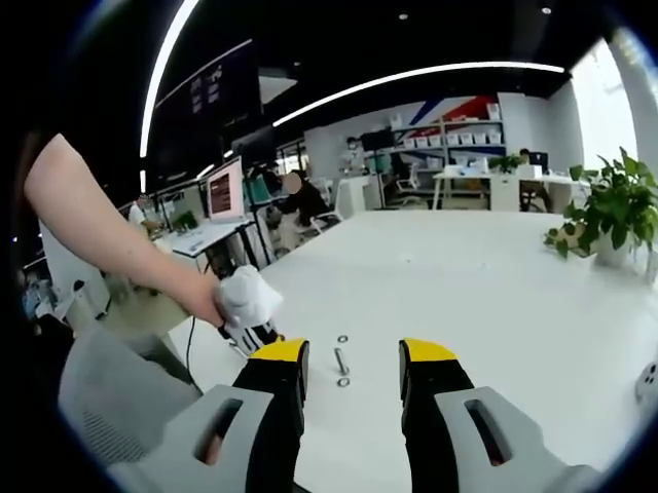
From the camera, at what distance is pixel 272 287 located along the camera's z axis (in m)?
0.626

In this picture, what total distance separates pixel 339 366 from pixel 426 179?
5.132 metres

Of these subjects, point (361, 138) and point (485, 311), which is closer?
point (485, 311)

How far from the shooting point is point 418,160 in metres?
4.815

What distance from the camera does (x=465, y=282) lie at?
46.1 cm

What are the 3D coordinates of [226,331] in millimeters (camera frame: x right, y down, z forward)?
(-170, 121, 256)

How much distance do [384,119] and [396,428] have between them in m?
5.967

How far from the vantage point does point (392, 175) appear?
4.499m

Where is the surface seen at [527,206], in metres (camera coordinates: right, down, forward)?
(2.917, -0.623, 2.566)

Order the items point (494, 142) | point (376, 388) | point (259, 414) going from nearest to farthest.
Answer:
point (259, 414) < point (376, 388) < point (494, 142)

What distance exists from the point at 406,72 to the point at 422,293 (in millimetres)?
4285

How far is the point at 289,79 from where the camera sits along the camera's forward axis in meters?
2.411

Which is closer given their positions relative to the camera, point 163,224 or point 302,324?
point 302,324

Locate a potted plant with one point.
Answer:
[608, 216]

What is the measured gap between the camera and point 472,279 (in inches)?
18.24

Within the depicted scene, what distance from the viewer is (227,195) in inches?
30.77

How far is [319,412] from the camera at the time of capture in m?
0.238

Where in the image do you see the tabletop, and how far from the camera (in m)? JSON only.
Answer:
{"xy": [494, 298], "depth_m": 0.379}

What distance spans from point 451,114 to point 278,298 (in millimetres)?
5521

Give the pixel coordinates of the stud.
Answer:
(338, 362)
